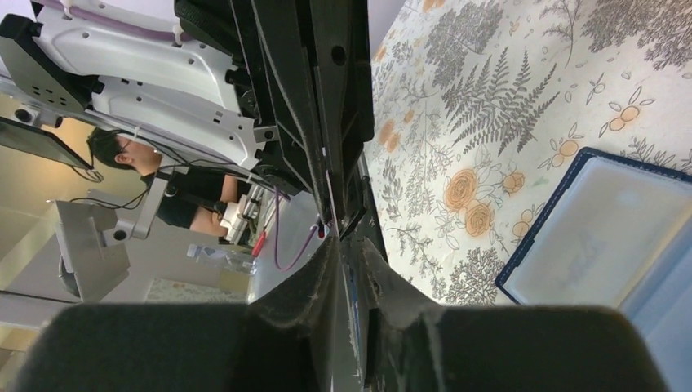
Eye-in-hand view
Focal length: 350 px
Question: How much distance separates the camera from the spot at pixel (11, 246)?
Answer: 225.5 cm.

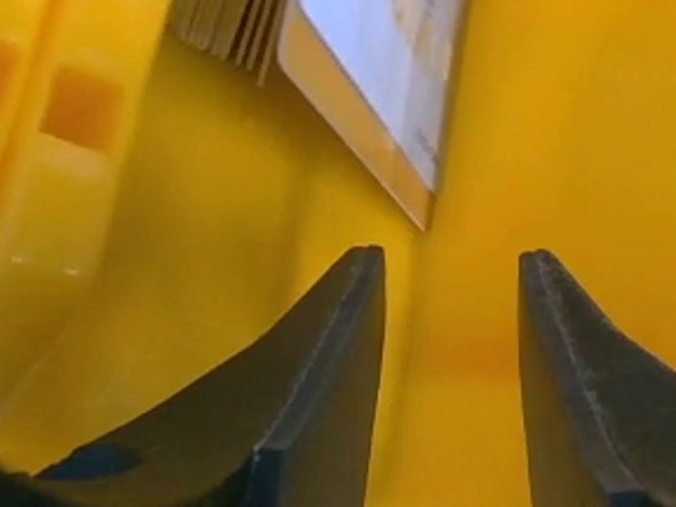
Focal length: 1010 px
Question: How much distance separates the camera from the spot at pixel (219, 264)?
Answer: 19.0 cm.

